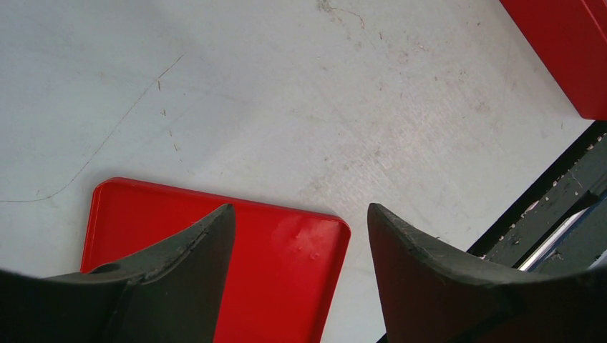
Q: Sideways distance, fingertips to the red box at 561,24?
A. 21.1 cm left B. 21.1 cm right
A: B. 21.1 cm right
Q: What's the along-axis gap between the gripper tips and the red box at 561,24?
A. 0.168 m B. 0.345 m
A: A. 0.168 m
